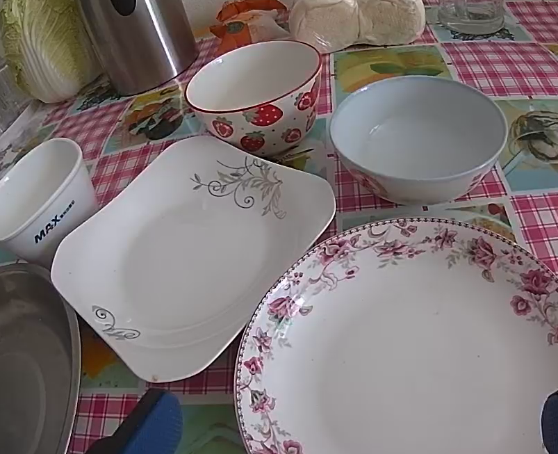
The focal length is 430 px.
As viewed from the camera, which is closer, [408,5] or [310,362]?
[310,362]

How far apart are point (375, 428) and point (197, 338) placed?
110mm

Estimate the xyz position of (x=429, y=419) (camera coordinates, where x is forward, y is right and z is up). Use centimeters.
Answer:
(18.8, 7.3, -9.6)

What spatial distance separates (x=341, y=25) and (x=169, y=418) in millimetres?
432

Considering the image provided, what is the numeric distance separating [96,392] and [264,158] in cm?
22.0

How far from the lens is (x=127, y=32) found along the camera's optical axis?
459 mm

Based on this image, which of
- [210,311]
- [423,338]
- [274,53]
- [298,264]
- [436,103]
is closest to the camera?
[423,338]

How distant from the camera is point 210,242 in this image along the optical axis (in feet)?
0.985

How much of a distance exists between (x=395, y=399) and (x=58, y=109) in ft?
1.999

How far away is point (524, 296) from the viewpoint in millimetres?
205

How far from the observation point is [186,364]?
213mm

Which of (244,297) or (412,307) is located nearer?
(412,307)

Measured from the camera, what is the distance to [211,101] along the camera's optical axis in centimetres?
35.4

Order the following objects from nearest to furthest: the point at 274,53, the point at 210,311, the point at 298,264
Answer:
the point at 298,264, the point at 210,311, the point at 274,53

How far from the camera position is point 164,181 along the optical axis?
33.8 cm

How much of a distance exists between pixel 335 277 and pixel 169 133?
0.261 meters

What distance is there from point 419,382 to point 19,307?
321 millimetres

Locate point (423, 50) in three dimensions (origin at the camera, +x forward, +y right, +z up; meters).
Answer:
(0.421, 0.150, 0.198)

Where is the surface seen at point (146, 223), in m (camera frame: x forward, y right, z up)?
(0.326, -0.105, 0.004)

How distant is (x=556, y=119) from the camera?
31.0 cm

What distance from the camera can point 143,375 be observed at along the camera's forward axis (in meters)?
0.211

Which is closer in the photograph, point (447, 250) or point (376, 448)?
point (376, 448)

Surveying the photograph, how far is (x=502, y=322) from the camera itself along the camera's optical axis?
207 mm
